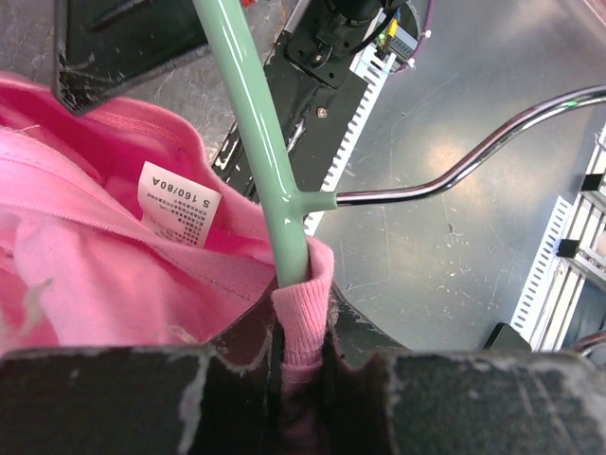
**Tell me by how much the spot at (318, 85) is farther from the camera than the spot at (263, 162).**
The spot at (318, 85) is farther from the camera than the spot at (263, 162) by 12.1 in.

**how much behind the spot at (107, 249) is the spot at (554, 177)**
Subtracting the depth of the spot at (107, 249) from that of the spot at (554, 177) gives 14.4 in.

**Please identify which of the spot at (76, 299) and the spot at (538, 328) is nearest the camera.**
Of the spot at (76, 299) and the spot at (538, 328), nearest the camera position is the spot at (76, 299).

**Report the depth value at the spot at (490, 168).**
The camera sees the spot at (490, 168) at a depth of 19.8 in.

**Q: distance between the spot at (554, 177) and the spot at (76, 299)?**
The spot at (554, 177) and the spot at (76, 299) sit about 24.5 in from each other.

